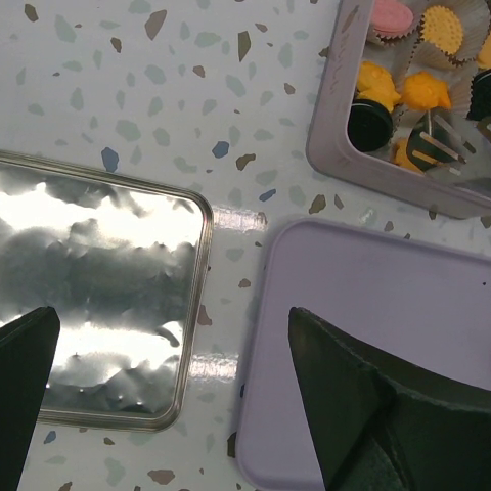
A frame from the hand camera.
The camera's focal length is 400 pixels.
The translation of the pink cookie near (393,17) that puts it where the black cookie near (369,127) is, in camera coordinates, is 2.9 centimeters to the left, 9.7 centimeters down and 2.0 centimeters back.
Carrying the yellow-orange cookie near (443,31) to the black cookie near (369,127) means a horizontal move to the left in the frame.
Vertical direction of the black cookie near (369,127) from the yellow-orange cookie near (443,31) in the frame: down
